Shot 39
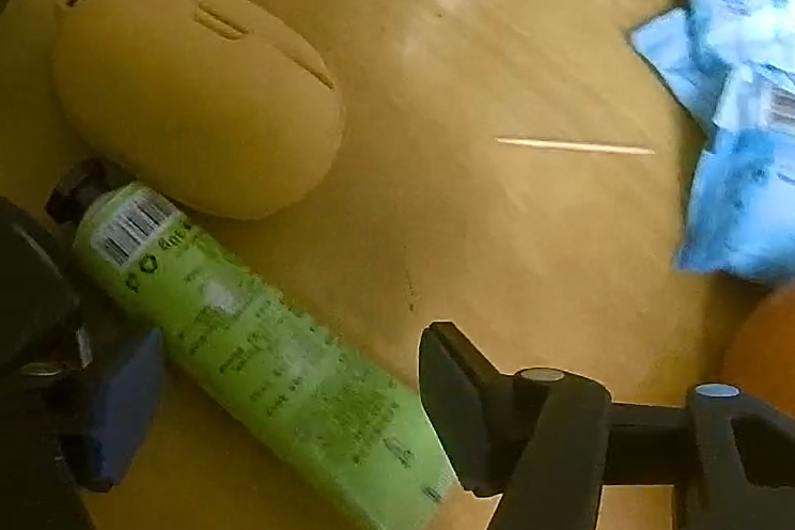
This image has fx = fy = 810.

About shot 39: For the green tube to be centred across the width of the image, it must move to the right.
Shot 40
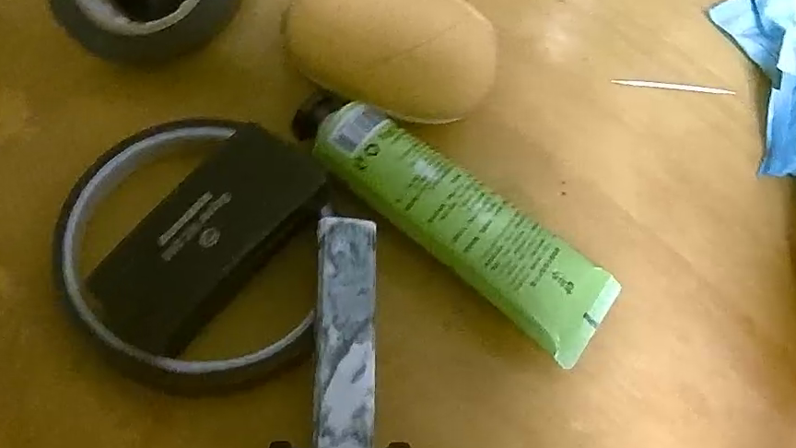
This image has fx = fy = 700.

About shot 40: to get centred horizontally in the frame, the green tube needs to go left.
